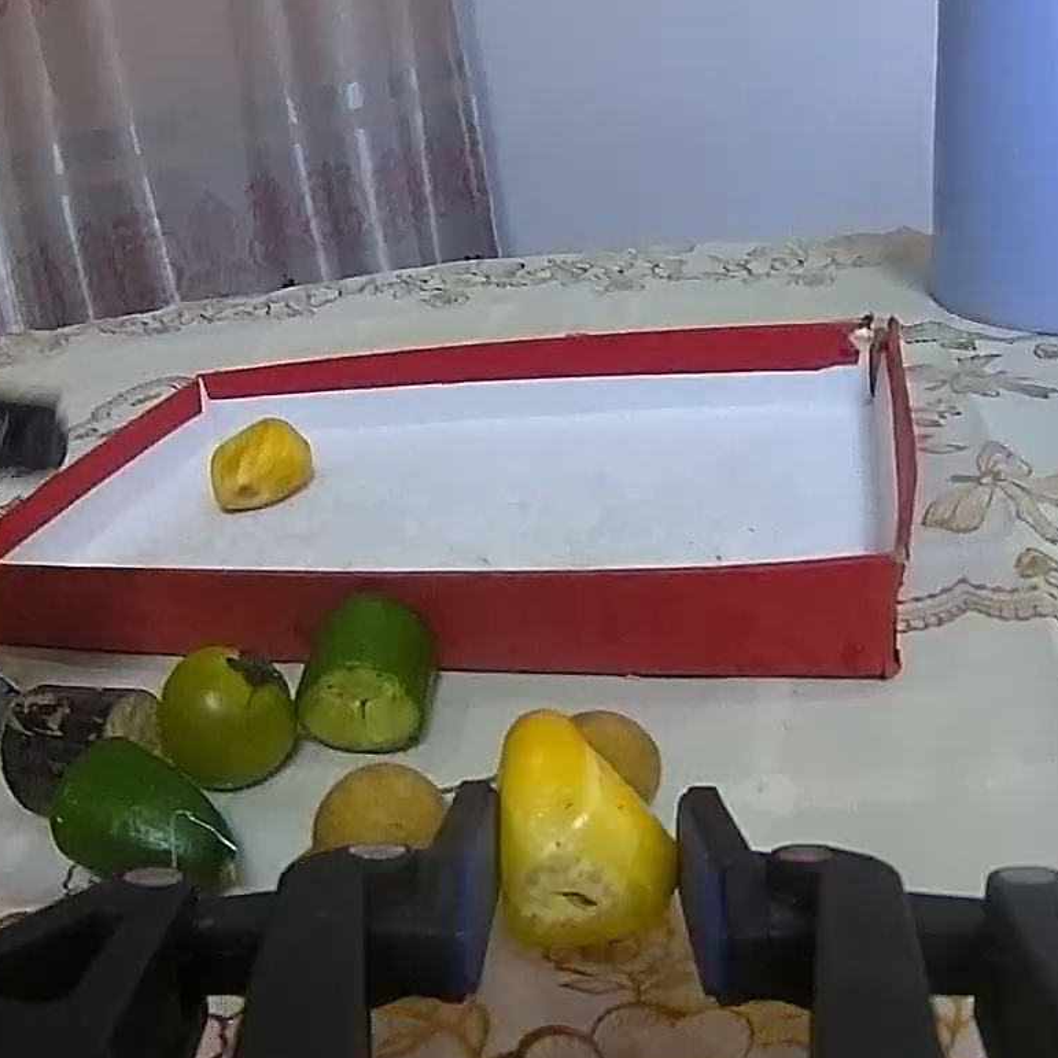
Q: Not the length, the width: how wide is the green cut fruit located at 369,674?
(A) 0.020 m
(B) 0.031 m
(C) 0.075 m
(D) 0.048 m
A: B
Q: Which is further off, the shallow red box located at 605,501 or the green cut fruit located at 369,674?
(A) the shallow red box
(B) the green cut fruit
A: A
